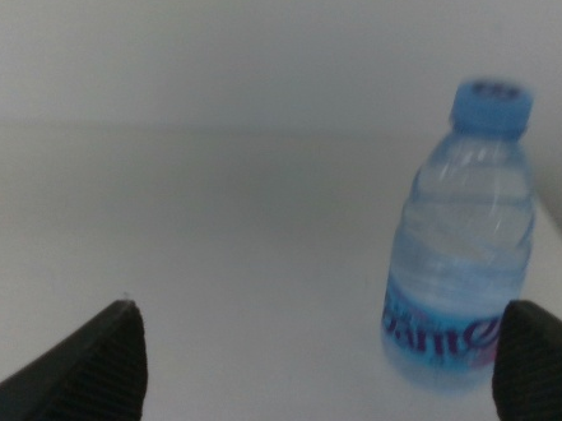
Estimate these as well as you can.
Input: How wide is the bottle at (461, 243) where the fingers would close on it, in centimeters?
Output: 5.9 cm or so.
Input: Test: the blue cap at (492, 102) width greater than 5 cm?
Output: Nope.
